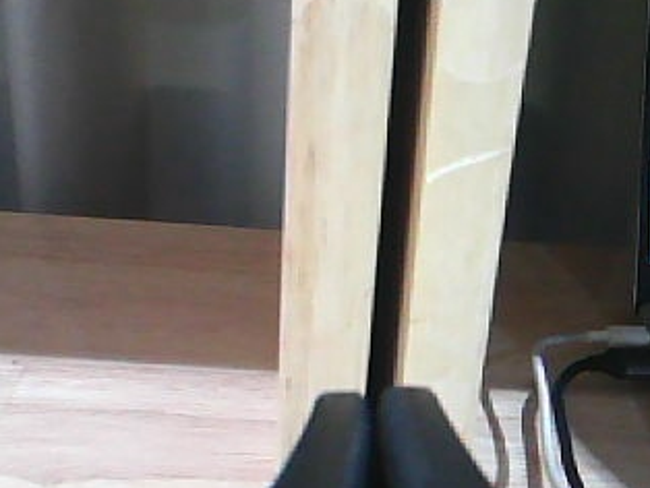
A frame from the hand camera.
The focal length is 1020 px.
Prompt: Now determine: the surface at (454,476) or the surface at (383,48), which is farther from the camera?
Response: The surface at (383,48).

Prompt: How far away from the viewer does the surface at (96,180) sit? A rough figure will do. Say it as you would aloud.
Response: Twenty-two inches.

Prompt: Is it the surface at (297,429) or the surface at (576,315) that's closer to the camera?
Response: The surface at (297,429).

Prompt: Is the surface at (485,224) less than 9.4 inches from the camera?
Response: Yes.

Prompt: distance camera the surface at (427,420)
A rough figure will do. Say it as you would aloud.
Response: Four inches.

Prompt: The surface at (485,224) is how far from the surface at (297,429)? A rough figure will do. Say it as you would aloud.
Response: Two inches.

Prompt: How far would I have to move to get from the surface at (96,180) to the surface at (383,48) in a straight line? A rough figure will do. Say it as you would aloud.
Response: Seventeen inches.

